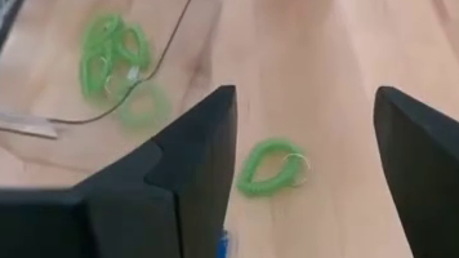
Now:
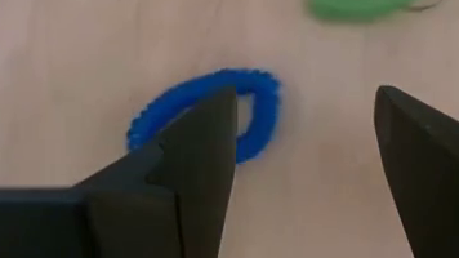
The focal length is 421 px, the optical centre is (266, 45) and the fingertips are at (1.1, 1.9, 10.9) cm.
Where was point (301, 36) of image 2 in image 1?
[238, 207]
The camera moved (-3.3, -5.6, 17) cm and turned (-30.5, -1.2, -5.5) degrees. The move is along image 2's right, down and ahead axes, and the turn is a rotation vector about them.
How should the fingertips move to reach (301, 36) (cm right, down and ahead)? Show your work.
Same point in image 1: (238, 207)
Lens distortion: small
Without the rotation = (238, 207) rotated by (30.5, 1.2, 5.5) degrees = (244, -28)
Parallax in y = -28 - 36 = -64 px
Pixels from centre = -28 - 45 = -73 px
Depth = (focal length * move down - pixels from centre * move ahead) / parallax = (421 * (-5.6) - (-73) * 17) / (-64) = (-2357.6 - (-1241)) / (-64) = -1116.6 / (-64) = 17.4 cm
Right of the camera = (x - centre x) * depth / focal length = (301 - 266) * 17.4 / 421 = 1.4 cm
Down from the camera = (y - centre y) * depth / focal length = (36 - 45) * 17.4 / 421 = -0.4 cm
Offset = (right, down, depth) - fingertips = (1.4, -0.4, 17.4) - (1.1, 1.9, 10.9) = (0.3, -2.3, 6.5) cm
Would the fingertips close on that exact spot? no
